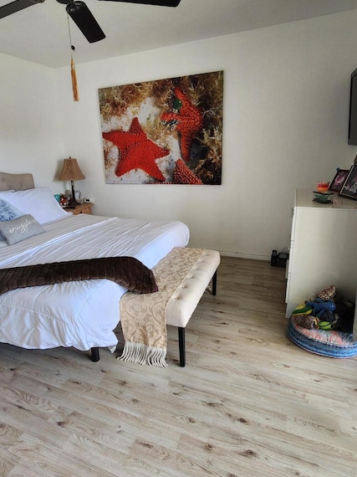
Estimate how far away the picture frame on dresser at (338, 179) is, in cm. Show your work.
Edges: (344, 169), (333, 192)
Actual size ≈ 21.8 cm
Size in the image = √((344 - 333)² + (192 - 169)²) = 25 px
Focal length ≈ 290 px
Distance from the camera = focal length · actual size / size in the image = 290 · 21.8 / 25 = 252.9 cm
